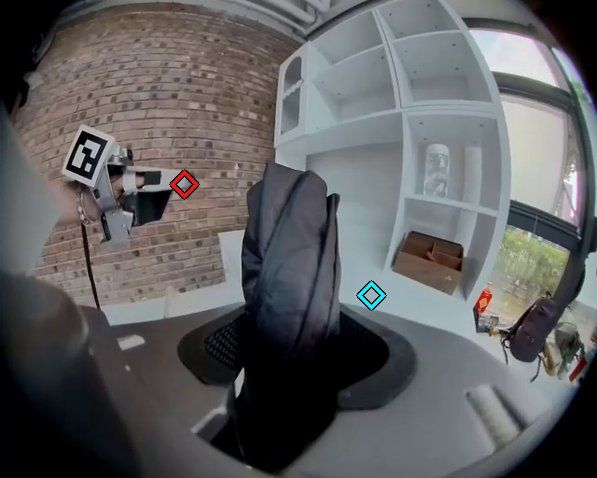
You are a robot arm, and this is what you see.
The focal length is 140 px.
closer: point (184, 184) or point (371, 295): point (184, 184)
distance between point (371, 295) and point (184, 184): 43.1 centimetres
